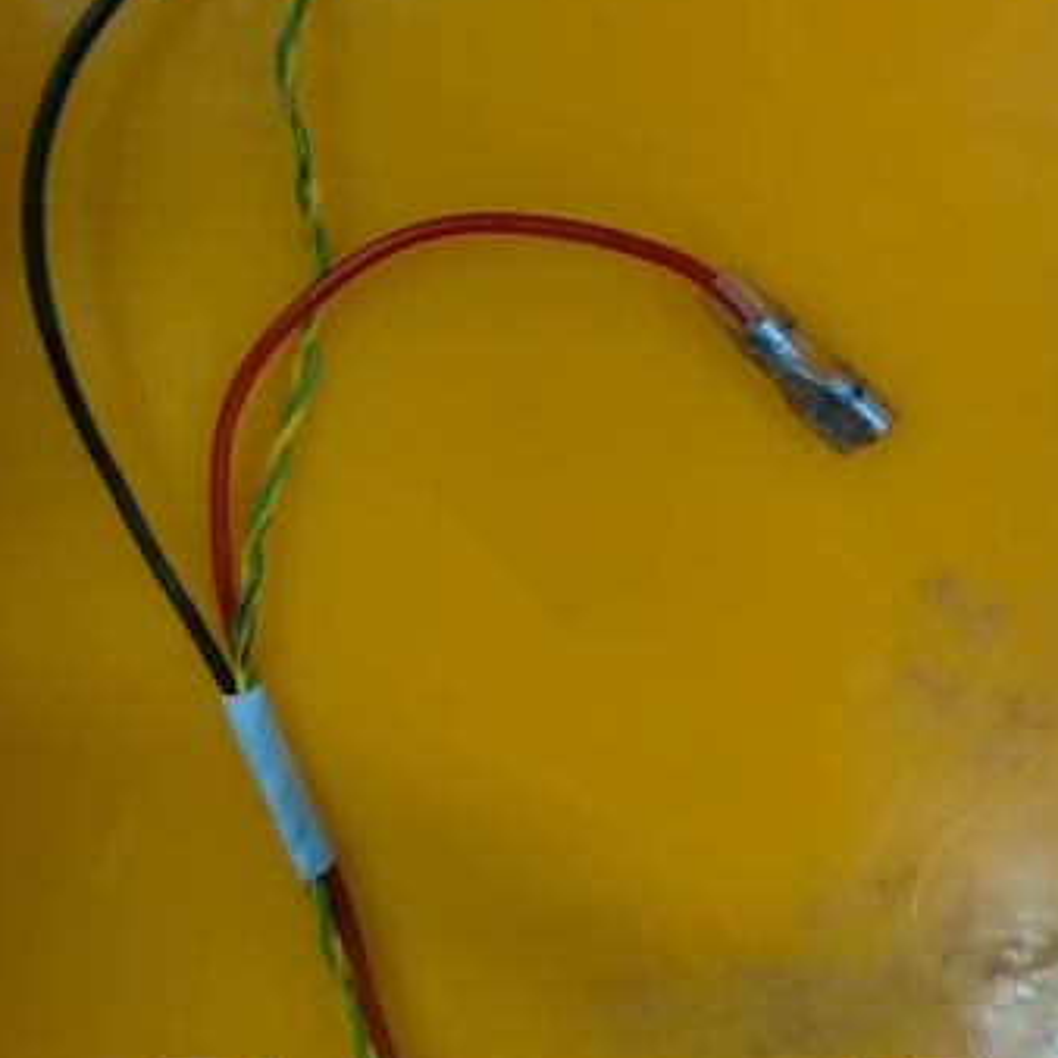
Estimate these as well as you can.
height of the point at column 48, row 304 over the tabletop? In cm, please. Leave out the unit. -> 0.0
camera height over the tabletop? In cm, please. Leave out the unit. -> 11.9
